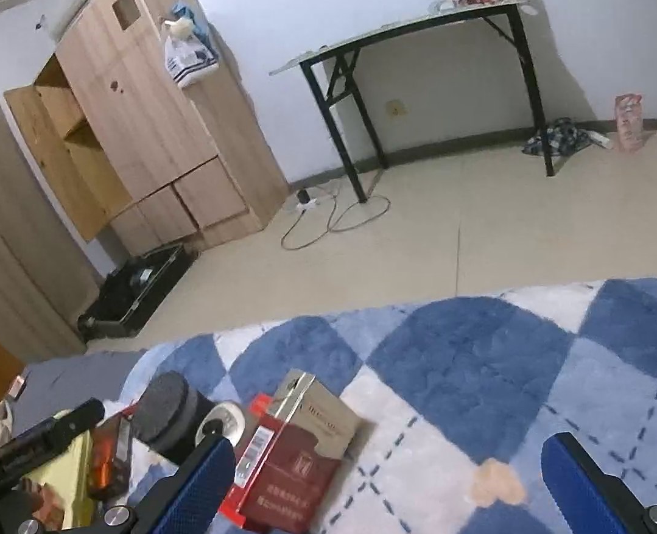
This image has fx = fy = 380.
The camera's distance to the blanket at pixel (x=656, y=398) comes out to 0.13 m.
Taking depth into account, pixel (x=120, y=276) and the blanket at pixel (x=656, y=398) are 2.39 m apart.
Depth-wise, of pixel (x=385, y=424) and pixel (x=173, y=272), the nearer is pixel (x=385, y=424).
The depth of pixel (x=179, y=84) is 1.51 m.
The camera's distance to pixel (x=120, y=276) is greater than its distance to pixel (x=395, y=57) by 0.38 m.
The straight-line distance between pixel (x=179, y=84) and pixel (x=385, y=424) is 1.78 m.
The distance between the lens and pixel (x=225, y=182) is 1.84 m.
